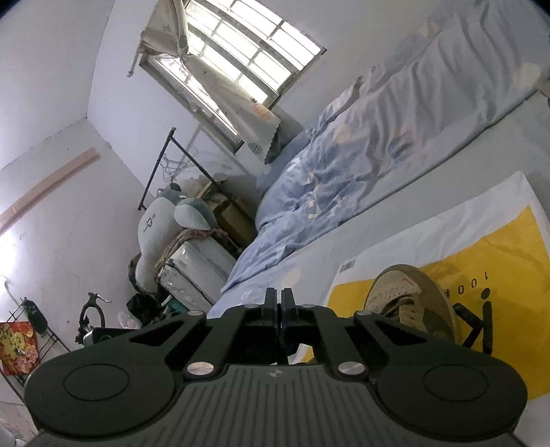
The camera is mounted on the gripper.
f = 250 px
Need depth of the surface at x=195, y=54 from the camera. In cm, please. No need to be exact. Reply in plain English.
By my estimate, the surface at x=195, y=54 is 137 cm from the camera.
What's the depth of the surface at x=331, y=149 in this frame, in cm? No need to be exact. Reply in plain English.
The distance between the lens and the surface at x=331, y=149 is 91 cm.
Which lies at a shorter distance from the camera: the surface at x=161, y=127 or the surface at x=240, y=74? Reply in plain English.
Looking at the surface at x=161, y=127 and the surface at x=240, y=74, the camera sits closer to the surface at x=240, y=74.
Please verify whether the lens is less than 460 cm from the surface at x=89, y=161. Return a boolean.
True
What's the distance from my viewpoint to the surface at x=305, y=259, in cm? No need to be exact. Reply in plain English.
The surface at x=305, y=259 appears at a camera distance of 69 cm.
